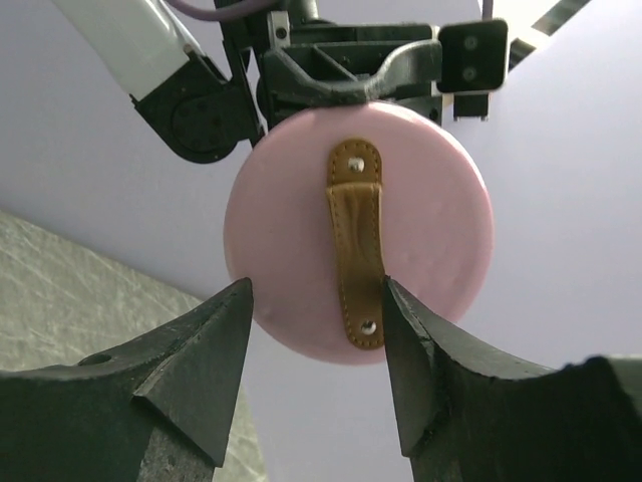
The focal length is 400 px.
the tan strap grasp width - 1.6 cm
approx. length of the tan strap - 7.9 cm
